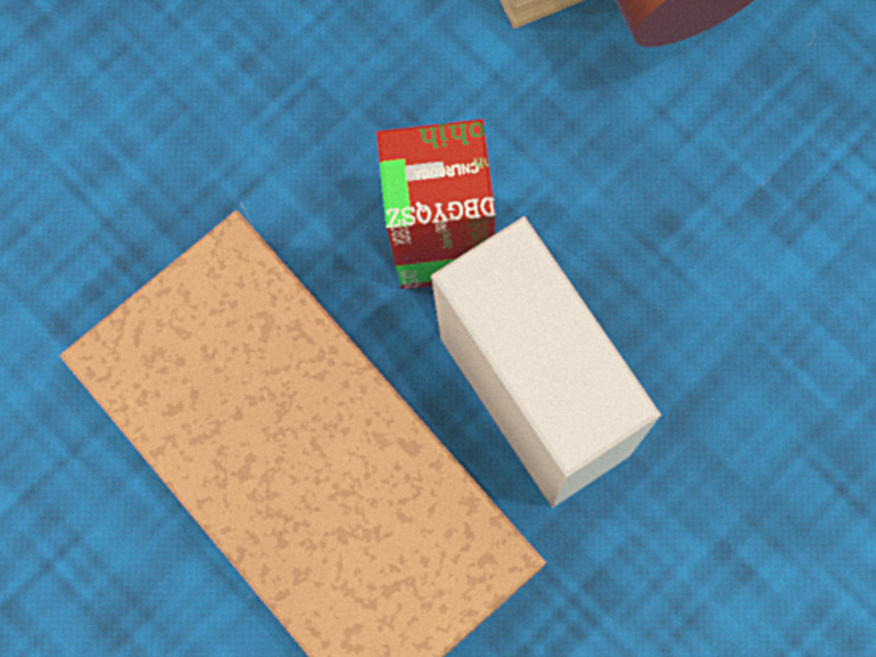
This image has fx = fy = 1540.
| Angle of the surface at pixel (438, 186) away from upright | 90 degrees |
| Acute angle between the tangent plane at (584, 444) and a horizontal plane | 0 degrees |
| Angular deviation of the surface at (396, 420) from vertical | 90 degrees |
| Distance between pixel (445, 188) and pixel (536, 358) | 0.041 m |
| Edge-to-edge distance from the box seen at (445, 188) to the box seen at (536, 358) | 0.005 m |
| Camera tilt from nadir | 12 degrees |
